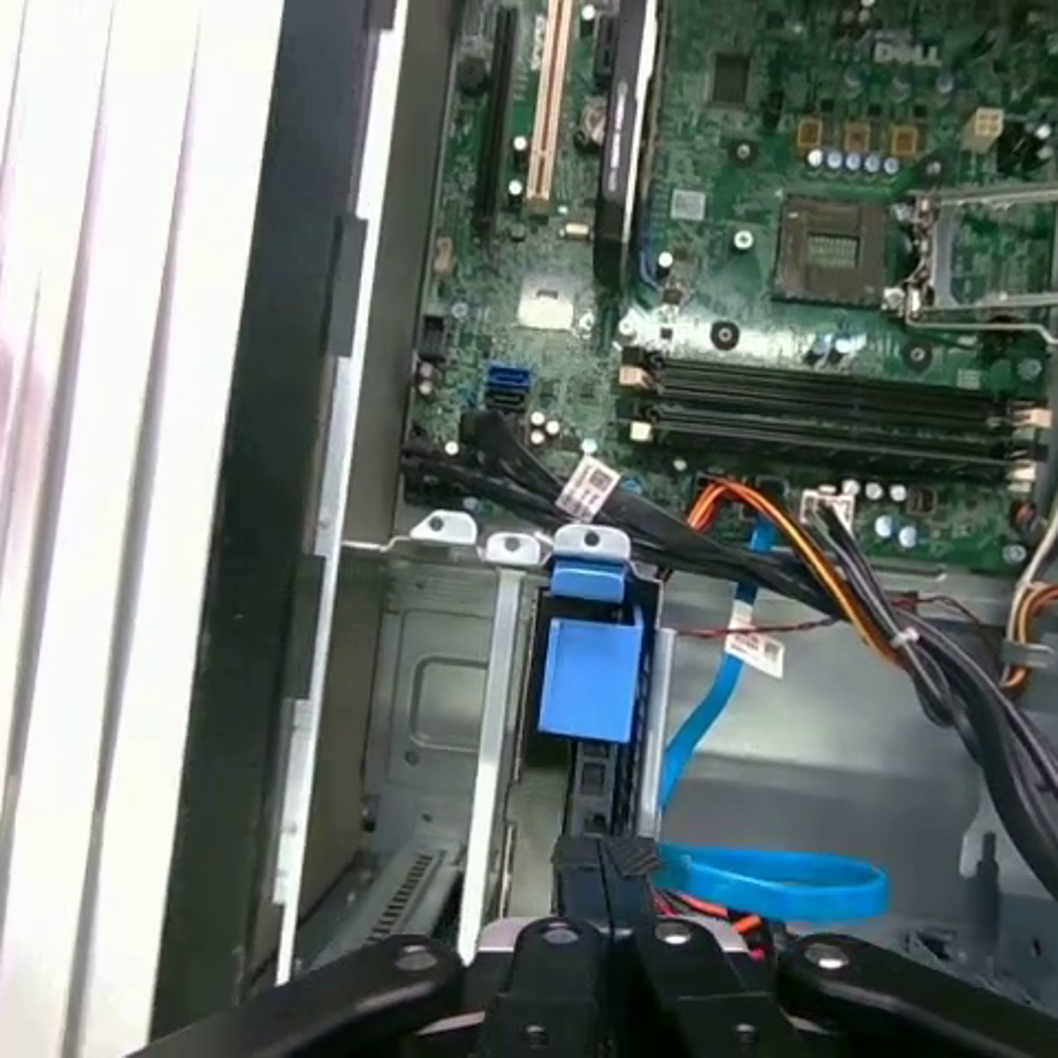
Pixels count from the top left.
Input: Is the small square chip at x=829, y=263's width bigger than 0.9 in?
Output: Yes
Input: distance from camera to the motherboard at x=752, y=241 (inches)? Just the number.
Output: 13.6
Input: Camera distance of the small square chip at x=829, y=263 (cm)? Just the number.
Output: 34.3
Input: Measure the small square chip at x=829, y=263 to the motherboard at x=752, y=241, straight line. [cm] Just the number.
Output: 3.1
